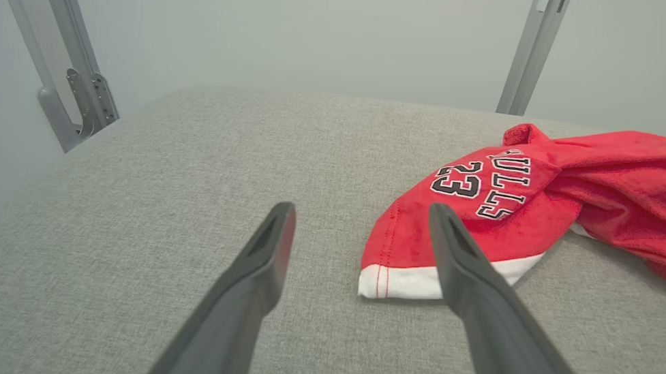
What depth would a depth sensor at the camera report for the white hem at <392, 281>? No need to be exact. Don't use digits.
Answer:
eighteen centimetres
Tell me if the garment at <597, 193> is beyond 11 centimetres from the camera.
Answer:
yes
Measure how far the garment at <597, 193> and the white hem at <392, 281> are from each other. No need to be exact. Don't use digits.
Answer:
fifteen centimetres
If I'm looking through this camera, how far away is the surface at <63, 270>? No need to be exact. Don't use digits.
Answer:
twenty centimetres
